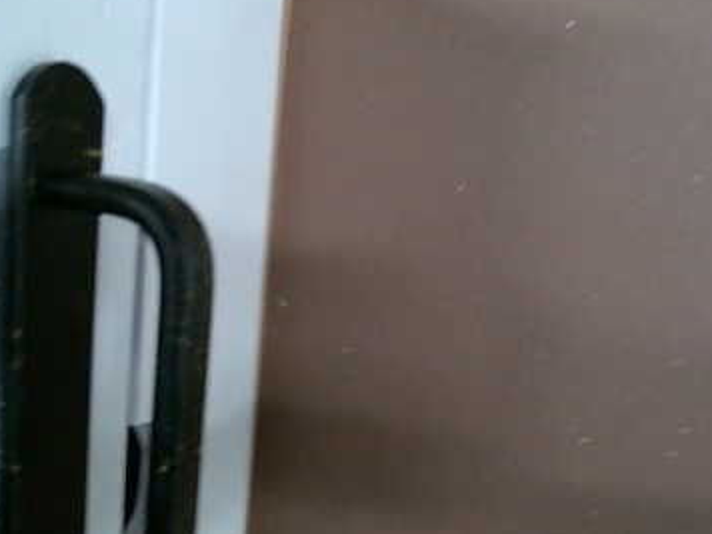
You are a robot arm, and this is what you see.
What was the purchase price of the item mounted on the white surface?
The price cannot be determined from the photo.

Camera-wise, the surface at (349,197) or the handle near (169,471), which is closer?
handle near (169,471)

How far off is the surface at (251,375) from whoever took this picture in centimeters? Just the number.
31.3

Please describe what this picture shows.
The picture shows a slightly blurry close-up of a dark, curved handle on a white surface, beside a plain brown surface with small pale flecks.

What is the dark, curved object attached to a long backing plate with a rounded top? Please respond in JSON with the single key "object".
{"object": "handle"}

